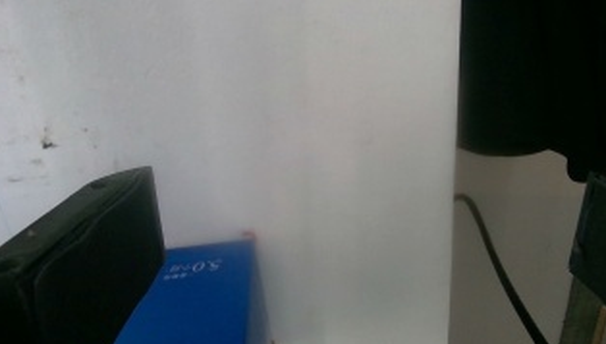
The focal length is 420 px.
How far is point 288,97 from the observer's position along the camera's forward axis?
260mm

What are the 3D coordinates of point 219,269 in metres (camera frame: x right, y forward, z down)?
(-0.051, 0.260, 0.060)

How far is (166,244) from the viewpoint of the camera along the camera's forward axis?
0.950ft

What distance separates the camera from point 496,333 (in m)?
1.180

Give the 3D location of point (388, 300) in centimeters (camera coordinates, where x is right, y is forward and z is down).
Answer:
(6.6, 32.1, 9.9)

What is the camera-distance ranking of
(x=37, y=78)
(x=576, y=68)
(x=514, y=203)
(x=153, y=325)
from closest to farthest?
(x=153, y=325), (x=37, y=78), (x=576, y=68), (x=514, y=203)

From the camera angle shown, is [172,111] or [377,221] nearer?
[172,111]

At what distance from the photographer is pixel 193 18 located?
241mm

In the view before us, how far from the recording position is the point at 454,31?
0.831 feet

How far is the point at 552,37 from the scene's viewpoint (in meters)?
0.339

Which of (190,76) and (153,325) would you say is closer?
(153,325)

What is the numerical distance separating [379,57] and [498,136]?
0.693ft

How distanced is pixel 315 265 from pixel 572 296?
1269 millimetres

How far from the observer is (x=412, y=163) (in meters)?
0.282

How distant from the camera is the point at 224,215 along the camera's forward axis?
0.285 meters

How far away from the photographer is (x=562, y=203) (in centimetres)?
105.5

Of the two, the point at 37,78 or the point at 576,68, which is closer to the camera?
the point at 37,78

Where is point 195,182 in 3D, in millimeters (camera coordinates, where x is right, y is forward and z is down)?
(-69, 275, 7)

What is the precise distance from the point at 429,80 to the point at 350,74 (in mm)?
51

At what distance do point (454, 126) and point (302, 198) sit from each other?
0.371 feet

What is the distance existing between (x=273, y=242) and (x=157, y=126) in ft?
0.356

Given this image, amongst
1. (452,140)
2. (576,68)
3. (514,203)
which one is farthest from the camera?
(514,203)
